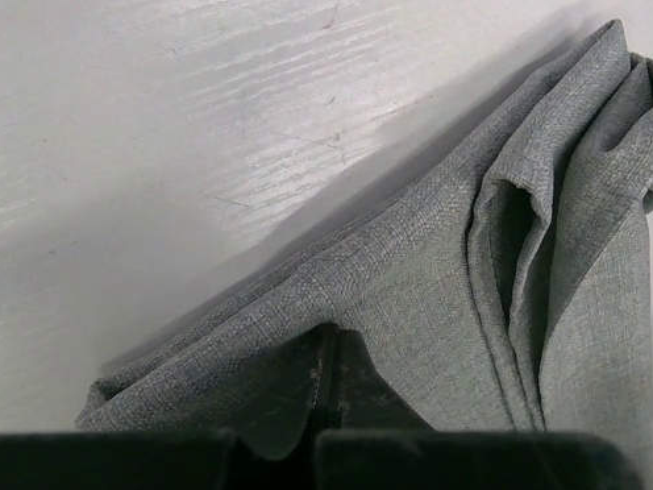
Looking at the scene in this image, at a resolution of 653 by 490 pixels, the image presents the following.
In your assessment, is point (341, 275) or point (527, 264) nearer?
point (341, 275)

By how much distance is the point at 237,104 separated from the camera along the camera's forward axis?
4.67 inches

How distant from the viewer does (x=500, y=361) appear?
17.9cm

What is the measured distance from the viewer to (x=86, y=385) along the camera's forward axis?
126 millimetres

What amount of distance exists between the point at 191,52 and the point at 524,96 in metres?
0.091

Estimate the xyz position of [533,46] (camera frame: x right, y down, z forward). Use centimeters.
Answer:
(5.9, -5.7, 14.7)

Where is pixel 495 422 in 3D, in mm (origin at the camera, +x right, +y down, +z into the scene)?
(67, 70, 197)

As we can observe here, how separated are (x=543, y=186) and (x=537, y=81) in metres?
0.034

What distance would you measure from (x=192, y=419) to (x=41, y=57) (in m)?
0.087

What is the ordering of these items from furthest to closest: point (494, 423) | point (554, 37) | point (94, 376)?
point (494, 423)
point (554, 37)
point (94, 376)

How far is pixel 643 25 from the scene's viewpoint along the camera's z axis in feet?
0.534

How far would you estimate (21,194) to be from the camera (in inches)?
4.20

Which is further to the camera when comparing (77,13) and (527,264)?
(527,264)

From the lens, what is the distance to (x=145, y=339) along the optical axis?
12.8cm

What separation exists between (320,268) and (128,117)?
56 millimetres

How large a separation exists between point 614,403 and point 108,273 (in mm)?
213

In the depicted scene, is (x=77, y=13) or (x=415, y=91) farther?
(x=415, y=91)

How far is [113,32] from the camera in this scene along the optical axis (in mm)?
104

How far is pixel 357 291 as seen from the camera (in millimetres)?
140

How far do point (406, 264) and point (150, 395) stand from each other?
0.075 m

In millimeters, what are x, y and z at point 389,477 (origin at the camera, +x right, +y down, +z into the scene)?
(4, 14, 31)

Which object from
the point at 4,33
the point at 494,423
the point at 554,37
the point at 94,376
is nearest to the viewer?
the point at 4,33

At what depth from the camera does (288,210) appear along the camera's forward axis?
13.3 centimetres
